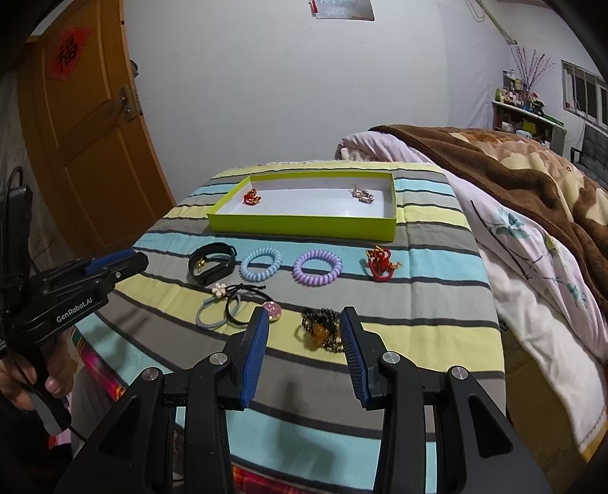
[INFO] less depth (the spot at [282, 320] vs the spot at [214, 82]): The spot at [282, 320].
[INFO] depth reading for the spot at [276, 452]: 12 centimeters.
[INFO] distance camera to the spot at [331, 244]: 29 centimeters.
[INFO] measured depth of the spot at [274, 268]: 27 centimeters.
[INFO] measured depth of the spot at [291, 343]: 20 centimeters.
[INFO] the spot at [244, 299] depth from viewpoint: 25 centimeters.
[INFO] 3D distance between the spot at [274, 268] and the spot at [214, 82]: 132 centimeters.
